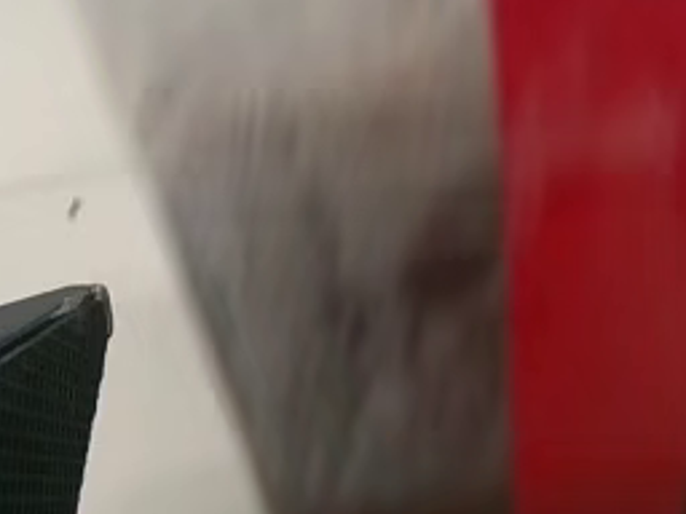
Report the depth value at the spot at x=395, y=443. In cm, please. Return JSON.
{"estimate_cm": 7.8}
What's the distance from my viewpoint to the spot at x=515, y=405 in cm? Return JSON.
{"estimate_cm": 7.3}
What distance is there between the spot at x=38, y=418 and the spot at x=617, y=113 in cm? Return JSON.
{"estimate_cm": 4.9}
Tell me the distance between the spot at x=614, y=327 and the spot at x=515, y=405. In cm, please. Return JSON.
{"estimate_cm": 0.9}
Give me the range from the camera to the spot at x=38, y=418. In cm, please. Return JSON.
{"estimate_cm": 8.2}
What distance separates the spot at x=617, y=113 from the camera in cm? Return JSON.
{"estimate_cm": 6.8}
